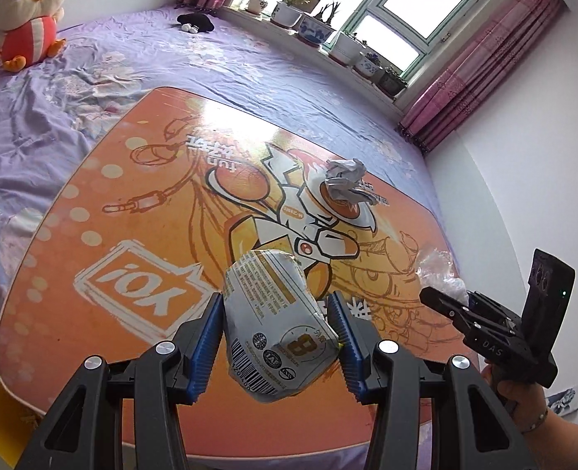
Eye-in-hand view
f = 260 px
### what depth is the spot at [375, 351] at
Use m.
0.075 m.

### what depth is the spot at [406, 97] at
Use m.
1.462 m.

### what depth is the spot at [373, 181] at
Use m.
0.407 m.

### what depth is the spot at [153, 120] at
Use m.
0.234 m.

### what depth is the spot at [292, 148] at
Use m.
0.333 m.

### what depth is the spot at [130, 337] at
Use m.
0.124 m.

